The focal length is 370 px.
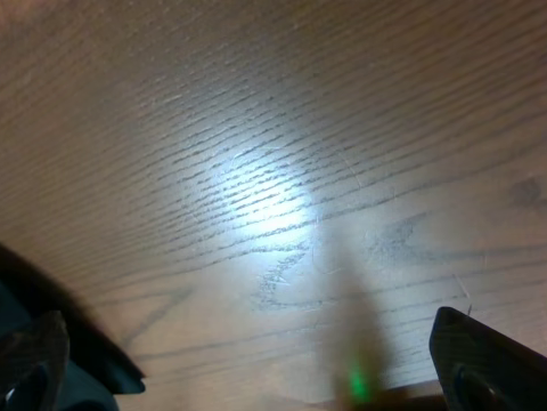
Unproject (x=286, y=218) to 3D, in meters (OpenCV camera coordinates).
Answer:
(0.007, 0.008, 0.226)

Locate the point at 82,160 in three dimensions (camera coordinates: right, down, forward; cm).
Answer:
(-11.1, -2.6, 20.6)

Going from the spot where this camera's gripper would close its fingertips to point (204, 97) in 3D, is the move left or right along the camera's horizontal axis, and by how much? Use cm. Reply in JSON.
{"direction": "left", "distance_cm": 2.8}

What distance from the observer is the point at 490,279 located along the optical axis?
0.816 feet

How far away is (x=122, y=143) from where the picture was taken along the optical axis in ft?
0.66

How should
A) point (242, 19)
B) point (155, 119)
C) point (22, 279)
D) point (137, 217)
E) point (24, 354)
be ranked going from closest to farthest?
point (24, 354)
point (242, 19)
point (155, 119)
point (137, 217)
point (22, 279)

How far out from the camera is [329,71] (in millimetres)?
180

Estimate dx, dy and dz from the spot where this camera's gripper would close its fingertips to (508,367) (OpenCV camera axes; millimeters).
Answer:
(50, -5, -24)

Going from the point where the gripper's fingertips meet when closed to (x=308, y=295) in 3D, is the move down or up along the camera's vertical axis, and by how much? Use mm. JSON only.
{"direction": "down", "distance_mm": 27}

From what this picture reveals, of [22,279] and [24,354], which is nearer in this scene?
[24,354]

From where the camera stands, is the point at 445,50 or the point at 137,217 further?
the point at 137,217

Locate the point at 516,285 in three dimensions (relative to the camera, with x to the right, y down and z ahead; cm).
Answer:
(15.8, 5.2, 25.1)

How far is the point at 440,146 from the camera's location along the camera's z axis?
0.20m

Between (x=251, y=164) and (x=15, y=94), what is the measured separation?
5.19 inches

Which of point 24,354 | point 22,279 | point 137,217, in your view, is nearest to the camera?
point 24,354

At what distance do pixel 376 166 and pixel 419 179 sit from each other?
0.03 m

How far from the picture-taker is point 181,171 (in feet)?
0.69

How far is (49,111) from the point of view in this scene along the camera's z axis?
0.19m

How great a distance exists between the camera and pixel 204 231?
231 millimetres

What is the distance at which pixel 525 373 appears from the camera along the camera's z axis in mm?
68

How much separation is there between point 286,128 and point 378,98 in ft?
0.16

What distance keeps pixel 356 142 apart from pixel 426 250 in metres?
0.09

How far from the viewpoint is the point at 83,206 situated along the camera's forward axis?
222 millimetres

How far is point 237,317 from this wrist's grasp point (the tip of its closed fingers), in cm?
18.6

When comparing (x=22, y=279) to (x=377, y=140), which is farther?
(x=22, y=279)

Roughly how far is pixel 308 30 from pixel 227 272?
0.510 feet

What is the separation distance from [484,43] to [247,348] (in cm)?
24.9
